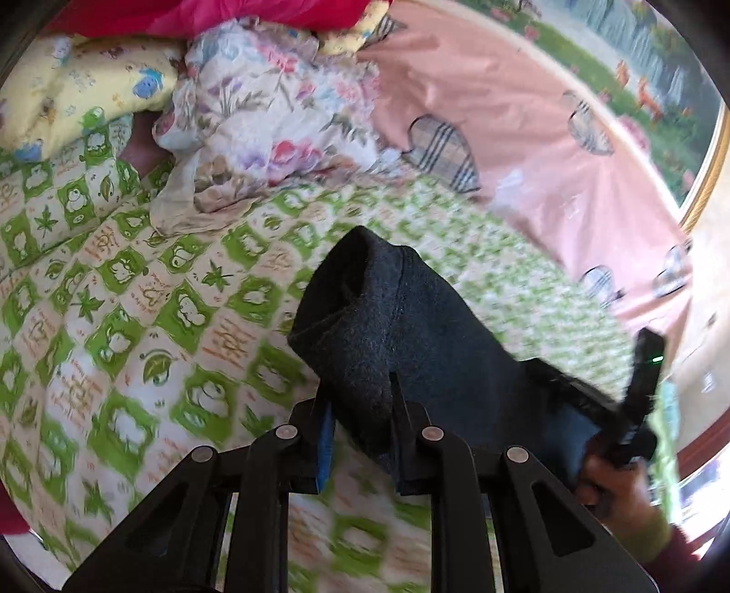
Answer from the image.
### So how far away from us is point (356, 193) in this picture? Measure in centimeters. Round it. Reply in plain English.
Looking through the camera, point (356, 193) is about 39 centimeters away.

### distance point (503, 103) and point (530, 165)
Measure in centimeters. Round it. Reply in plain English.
The Euclidean distance from point (503, 103) to point (530, 165) measures 14 centimeters.

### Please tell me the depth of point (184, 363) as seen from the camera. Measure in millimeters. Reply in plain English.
From the lens, point (184, 363) is about 154 millimeters away.

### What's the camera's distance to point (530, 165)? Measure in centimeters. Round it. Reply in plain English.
In this image, the depth of point (530, 165) is roughly 45 centimeters.

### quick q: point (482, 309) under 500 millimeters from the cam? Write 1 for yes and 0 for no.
1

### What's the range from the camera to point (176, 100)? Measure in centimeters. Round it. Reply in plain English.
Measured from the camera, point (176, 100) is 17 centimeters away.

